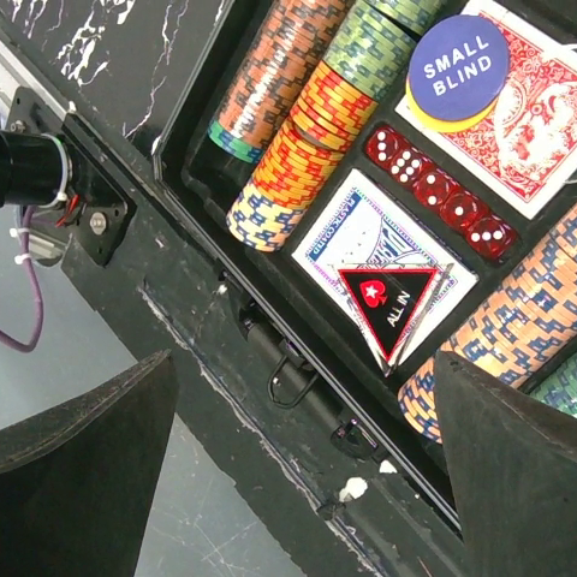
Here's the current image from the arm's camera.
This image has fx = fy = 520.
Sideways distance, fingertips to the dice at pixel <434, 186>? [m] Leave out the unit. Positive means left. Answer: -0.07
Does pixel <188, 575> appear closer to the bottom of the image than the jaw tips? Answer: yes
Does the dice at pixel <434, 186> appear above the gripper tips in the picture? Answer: yes
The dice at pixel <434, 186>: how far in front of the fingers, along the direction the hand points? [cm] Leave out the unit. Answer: 13
